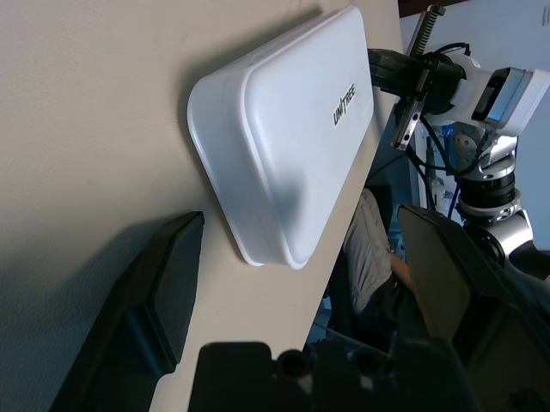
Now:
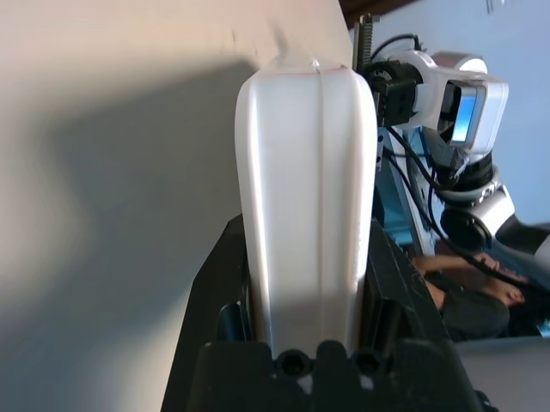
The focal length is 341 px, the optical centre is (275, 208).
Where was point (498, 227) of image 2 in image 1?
[512, 249]
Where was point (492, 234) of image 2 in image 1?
[506, 255]
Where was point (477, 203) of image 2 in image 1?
[494, 221]
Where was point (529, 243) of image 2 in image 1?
[541, 268]
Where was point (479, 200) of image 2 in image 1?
[497, 218]
